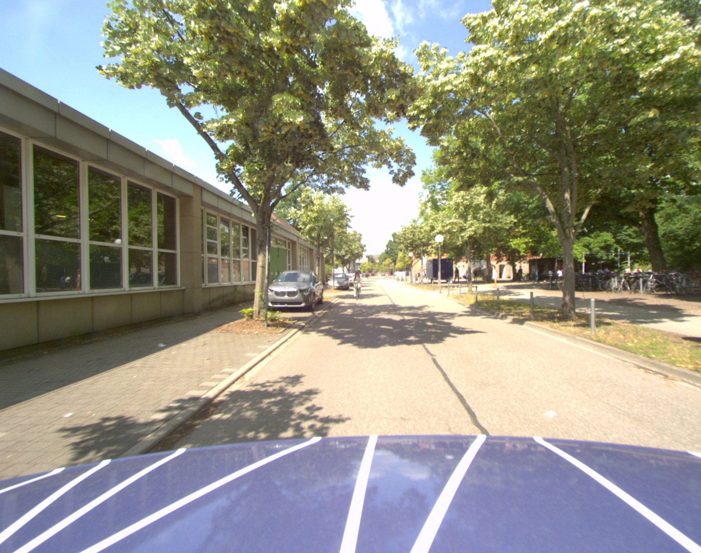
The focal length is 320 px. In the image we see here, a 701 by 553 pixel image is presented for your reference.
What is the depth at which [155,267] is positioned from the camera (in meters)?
10.1

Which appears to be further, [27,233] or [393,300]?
[393,300]

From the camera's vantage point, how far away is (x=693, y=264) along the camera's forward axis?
27454 millimetres

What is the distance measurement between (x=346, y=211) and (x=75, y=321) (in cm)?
1344

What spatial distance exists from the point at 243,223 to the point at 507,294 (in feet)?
52.4

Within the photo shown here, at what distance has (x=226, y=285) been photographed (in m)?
14.9

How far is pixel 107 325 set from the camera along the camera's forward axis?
8254 mm

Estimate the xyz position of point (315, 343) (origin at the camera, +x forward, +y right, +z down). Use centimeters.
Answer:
(776, -80, 161)

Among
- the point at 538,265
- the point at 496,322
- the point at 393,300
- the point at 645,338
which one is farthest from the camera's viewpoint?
the point at 538,265

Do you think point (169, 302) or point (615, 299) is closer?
point (169, 302)

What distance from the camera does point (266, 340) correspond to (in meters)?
8.12

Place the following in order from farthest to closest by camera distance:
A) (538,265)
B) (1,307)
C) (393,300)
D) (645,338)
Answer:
1. (538,265)
2. (393,300)
3. (645,338)
4. (1,307)

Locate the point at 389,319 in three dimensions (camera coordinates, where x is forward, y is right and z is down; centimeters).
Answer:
(1133, 146, 154)

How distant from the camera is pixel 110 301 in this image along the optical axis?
27.4ft

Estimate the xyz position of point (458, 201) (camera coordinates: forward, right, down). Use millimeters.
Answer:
(16229, 5688, -3906)

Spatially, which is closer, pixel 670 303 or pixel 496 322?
pixel 496 322

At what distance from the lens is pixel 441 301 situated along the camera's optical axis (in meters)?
17.7

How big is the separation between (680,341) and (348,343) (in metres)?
7.34

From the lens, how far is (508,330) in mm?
8968

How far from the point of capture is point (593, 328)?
25.9 feet

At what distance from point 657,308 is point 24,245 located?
18301 mm

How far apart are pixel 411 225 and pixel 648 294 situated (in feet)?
75.7

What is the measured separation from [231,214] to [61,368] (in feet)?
30.7
